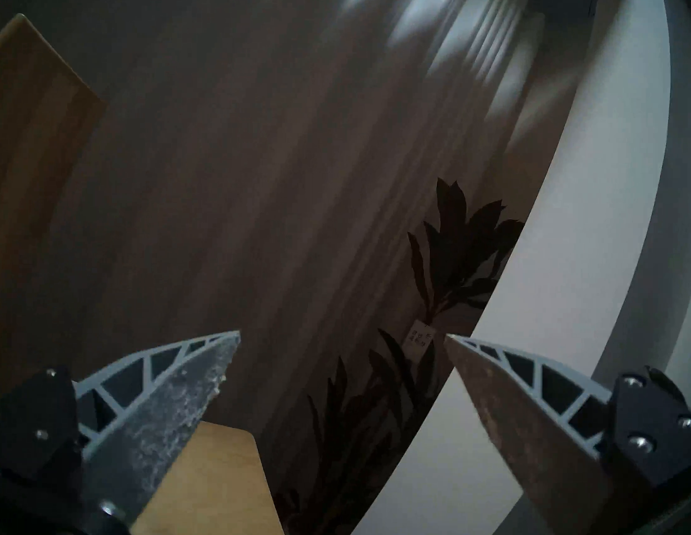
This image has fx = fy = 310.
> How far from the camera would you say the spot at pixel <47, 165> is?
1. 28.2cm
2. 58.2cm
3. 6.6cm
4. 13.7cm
1
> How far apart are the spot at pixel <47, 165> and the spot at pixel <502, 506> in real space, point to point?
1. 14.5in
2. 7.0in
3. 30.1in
3
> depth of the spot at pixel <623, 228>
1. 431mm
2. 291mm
1
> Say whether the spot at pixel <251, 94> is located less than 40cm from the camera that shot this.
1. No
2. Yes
1
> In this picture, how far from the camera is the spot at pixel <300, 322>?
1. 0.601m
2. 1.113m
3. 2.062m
2
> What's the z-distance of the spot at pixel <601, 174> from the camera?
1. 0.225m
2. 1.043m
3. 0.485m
3
